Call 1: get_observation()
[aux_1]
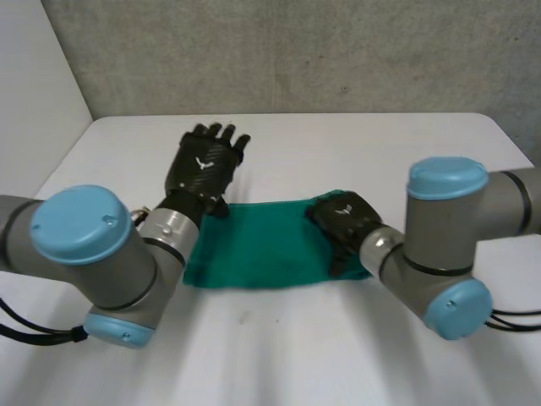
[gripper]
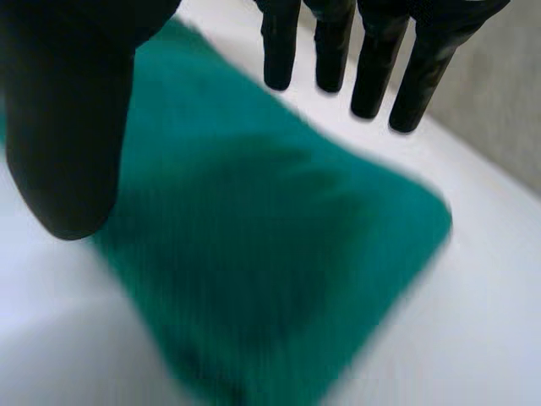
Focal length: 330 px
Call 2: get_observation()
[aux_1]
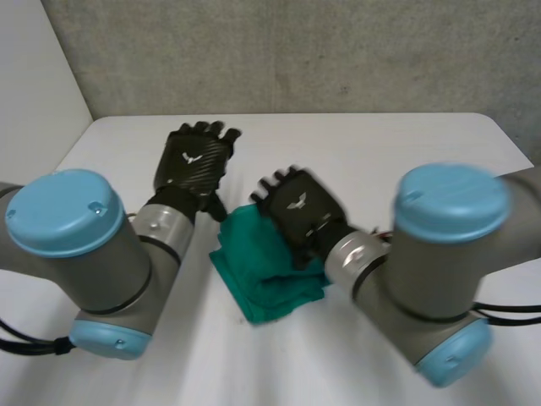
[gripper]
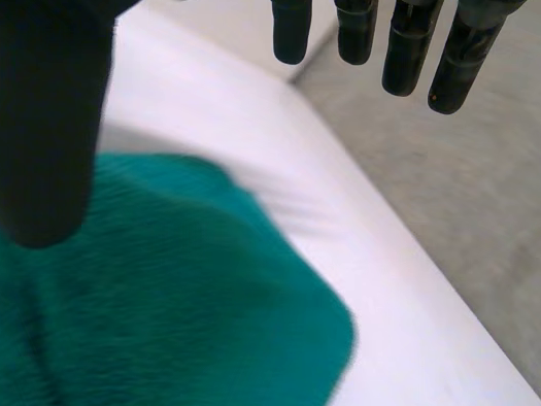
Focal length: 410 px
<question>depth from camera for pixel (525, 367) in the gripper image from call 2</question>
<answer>~56.0 centimetres</answer>
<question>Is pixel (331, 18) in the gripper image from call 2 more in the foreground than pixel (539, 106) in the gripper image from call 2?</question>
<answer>No</answer>
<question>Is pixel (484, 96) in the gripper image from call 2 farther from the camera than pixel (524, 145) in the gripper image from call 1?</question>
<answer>Yes</answer>
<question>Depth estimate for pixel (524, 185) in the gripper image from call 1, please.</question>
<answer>~51.7 centimetres</answer>
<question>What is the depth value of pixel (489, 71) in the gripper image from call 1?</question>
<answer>~52.1 centimetres</answer>
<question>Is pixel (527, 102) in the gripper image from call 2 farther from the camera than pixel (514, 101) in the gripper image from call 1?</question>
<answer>Yes</answer>
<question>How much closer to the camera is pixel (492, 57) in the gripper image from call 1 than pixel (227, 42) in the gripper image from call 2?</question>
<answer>27.2 centimetres</answer>
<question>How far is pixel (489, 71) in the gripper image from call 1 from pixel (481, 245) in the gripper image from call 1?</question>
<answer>~30.2 centimetres</answer>
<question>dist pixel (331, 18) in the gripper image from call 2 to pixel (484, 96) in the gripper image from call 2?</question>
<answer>~37.1 centimetres</answer>
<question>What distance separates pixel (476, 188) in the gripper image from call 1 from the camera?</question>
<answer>~47.3 centimetres</answer>
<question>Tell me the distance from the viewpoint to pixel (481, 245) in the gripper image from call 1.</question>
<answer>~39.5 centimetres</answer>
